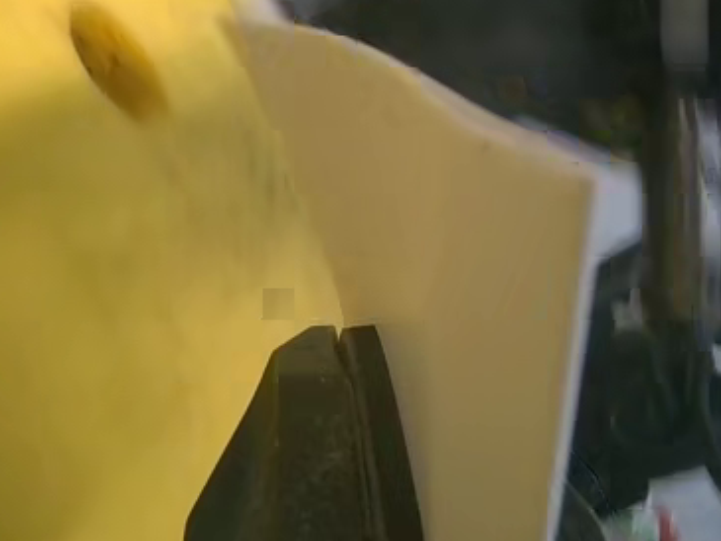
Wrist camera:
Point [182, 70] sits 10.1 inches from the camera.
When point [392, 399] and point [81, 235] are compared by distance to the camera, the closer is point [392, 399].
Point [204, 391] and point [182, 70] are 4.5 inches apart.
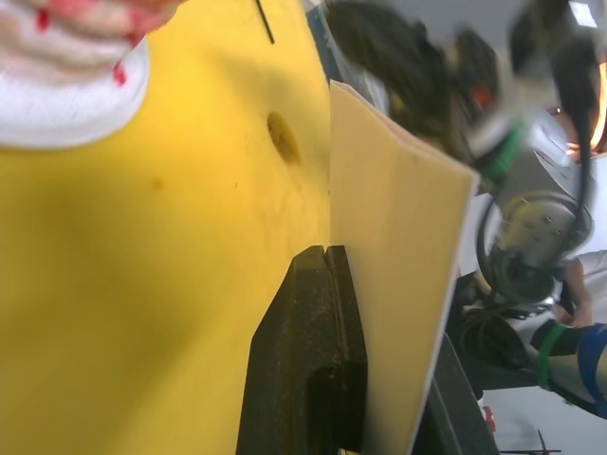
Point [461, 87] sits 7.8 inches from the camera.
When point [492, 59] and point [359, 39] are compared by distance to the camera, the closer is point [359, 39].
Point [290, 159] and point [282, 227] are 2.2 inches apart.
